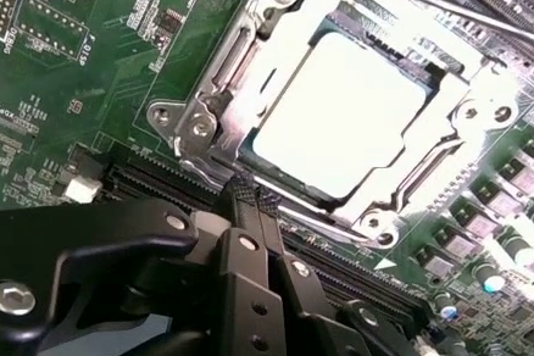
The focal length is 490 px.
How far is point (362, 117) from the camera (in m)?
0.15
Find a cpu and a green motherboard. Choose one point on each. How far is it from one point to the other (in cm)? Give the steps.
Cpu: at (343, 104), depth ≈ 14.5 cm
Green motherboard: at (64, 38), depth ≈ 14.4 cm
Difference across the image ≈ 8.6 cm
Depth difference = 14.5 − 14.4 = 0.1 cm
Total distance = √(difference across the image² + depth difference²) = √(8.6² + 0.1²) = 8.6 cm
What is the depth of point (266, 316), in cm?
9.1
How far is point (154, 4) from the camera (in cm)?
13.8
